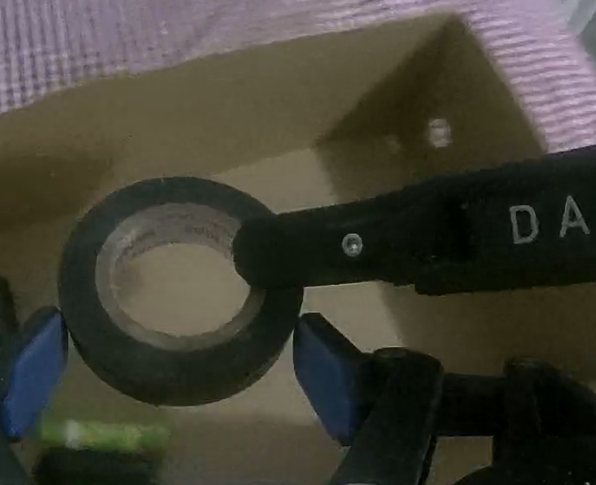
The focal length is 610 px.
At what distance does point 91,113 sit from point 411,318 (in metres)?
0.211

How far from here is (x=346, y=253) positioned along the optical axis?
0.399 feet

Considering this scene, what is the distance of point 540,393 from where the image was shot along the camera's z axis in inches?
3.62

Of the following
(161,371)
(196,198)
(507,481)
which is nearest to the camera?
(507,481)

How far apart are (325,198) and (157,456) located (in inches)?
7.07

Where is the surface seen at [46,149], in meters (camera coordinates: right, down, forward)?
(-0.121, -0.044, 0.280)

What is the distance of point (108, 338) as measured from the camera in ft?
0.445

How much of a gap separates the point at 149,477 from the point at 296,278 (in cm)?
20.1

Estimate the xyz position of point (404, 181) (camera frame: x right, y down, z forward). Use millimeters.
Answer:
(69, -38, 392)

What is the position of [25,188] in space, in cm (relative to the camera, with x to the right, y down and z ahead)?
(-14.0, -2.7, 29.7)

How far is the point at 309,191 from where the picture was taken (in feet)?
1.232

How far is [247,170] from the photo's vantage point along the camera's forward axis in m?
0.373

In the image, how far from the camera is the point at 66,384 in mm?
299

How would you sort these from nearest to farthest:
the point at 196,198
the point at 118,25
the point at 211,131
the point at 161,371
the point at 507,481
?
1. the point at 507,481
2. the point at 161,371
3. the point at 196,198
4. the point at 211,131
5. the point at 118,25

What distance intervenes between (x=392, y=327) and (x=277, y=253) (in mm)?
235

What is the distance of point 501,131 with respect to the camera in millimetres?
318

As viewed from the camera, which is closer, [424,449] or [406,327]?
[424,449]

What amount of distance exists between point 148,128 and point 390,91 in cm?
15.1

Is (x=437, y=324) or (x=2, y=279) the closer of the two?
(x=2, y=279)

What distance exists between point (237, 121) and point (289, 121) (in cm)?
3.6

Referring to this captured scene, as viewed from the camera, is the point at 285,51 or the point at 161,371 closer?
the point at 161,371

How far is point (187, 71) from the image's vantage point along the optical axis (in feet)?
0.906

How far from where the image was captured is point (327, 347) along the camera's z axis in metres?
0.117
